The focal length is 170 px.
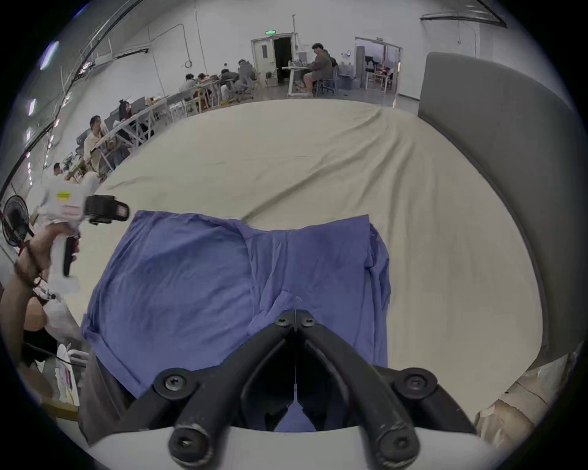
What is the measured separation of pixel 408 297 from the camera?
19.7cm

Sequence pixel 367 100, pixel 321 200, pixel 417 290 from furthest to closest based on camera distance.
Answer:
pixel 367 100 > pixel 321 200 > pixel 417 290

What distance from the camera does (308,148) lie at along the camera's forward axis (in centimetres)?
44.3

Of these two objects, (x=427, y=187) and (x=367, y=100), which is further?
(x=367, y=100)

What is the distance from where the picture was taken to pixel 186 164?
18.38 inches

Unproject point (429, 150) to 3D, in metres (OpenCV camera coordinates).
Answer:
(0.488, -0.305, 0.451)

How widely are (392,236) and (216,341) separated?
30.2 cm

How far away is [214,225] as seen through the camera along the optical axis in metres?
0.292

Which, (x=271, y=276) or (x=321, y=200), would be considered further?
(x=321, y=200)

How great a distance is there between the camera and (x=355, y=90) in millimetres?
4071

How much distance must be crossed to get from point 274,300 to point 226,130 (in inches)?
28.74

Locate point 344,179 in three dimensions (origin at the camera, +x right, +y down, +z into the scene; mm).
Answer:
(106, -118, 348)

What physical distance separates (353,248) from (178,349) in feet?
0.947

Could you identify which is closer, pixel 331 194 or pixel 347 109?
pixel 331 194

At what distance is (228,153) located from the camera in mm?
472

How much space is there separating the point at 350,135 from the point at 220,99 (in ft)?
16.090

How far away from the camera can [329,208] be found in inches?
11.81

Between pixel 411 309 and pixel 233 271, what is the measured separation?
0.256m

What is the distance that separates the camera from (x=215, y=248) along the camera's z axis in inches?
10.34

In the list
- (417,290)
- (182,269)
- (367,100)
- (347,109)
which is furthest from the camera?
(367,100)

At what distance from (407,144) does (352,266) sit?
0.528 m

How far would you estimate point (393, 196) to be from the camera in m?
0.310

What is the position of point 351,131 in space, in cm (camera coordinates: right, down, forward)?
(19.9, -35.9, 51.5)
